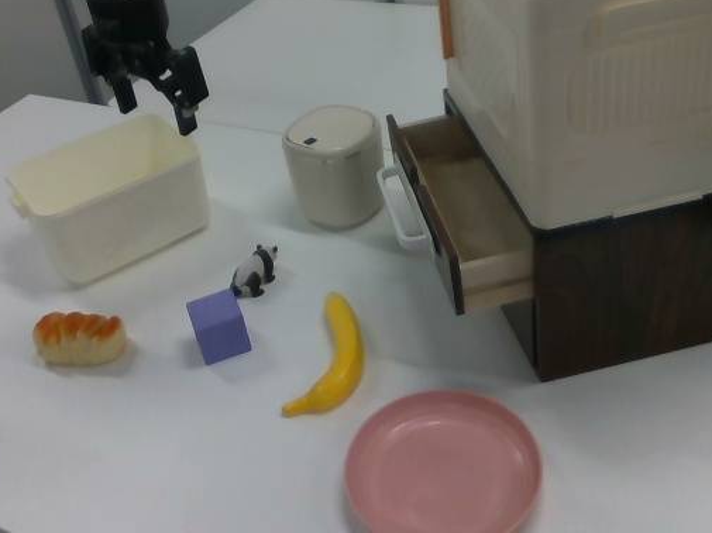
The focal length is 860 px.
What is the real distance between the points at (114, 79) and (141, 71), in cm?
6.4
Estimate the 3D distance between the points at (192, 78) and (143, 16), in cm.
7.8
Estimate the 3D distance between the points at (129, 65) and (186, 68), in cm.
8.0
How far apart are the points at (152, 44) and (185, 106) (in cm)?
7.3
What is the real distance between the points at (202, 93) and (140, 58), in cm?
7.2
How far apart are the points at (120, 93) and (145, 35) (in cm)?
12.2
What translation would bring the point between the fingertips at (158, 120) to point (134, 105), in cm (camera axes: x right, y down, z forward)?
-3.3, -2.0, 2.3
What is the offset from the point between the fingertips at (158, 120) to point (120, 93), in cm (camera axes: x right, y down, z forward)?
-4.2, -3.0, -0.1
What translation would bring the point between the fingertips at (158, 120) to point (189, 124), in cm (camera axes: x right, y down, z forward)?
4.3, 0.8, -3.9
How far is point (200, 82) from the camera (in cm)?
89.0
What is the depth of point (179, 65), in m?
0.86
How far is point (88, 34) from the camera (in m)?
0.92
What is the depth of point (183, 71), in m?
0.87
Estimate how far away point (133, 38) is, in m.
0.85
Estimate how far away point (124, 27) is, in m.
0.84
